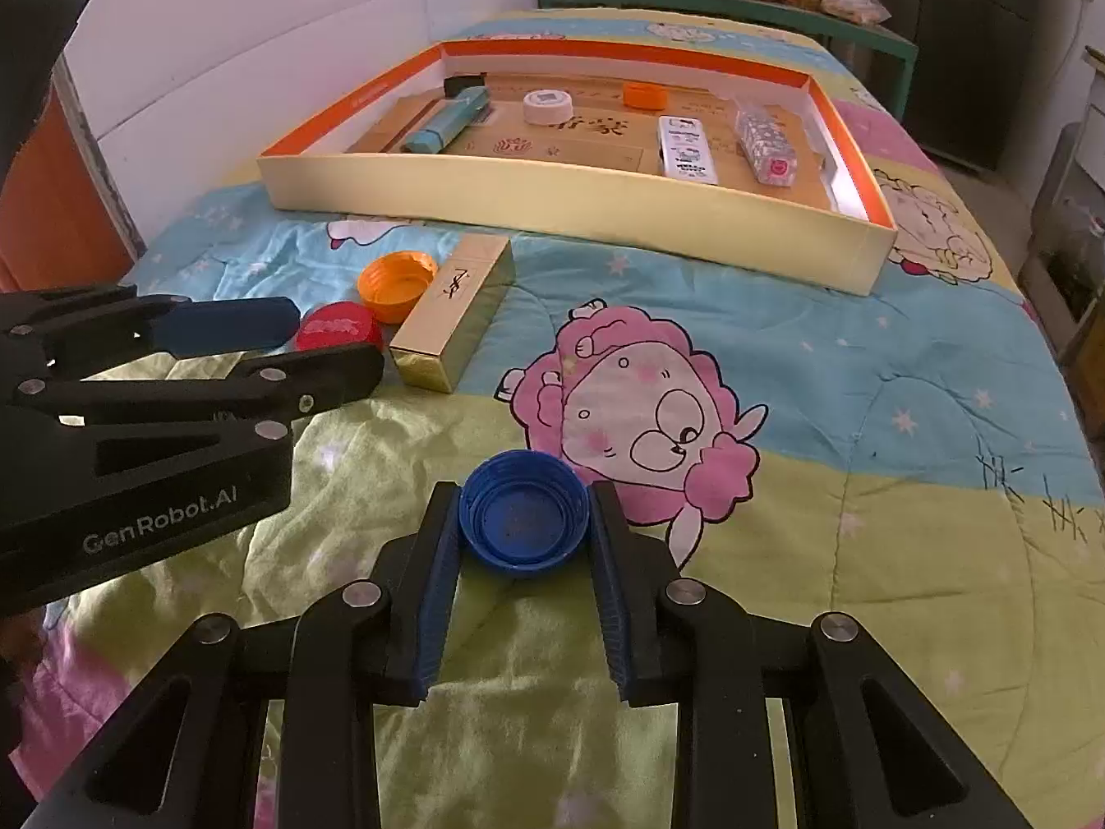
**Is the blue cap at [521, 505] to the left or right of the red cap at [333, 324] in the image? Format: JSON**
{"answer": "right"}

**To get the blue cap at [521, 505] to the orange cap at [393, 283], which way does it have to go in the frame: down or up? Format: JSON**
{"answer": "up"}

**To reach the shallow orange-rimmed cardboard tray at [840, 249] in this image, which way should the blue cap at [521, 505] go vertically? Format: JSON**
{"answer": "up"}

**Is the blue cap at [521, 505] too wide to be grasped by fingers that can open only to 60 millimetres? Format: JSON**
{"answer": false}

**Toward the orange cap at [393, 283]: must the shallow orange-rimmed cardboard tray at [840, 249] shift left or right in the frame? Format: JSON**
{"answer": "left"}

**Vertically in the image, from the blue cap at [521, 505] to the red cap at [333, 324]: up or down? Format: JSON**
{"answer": "up"}

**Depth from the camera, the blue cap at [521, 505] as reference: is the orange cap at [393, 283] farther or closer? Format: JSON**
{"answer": "farther"}

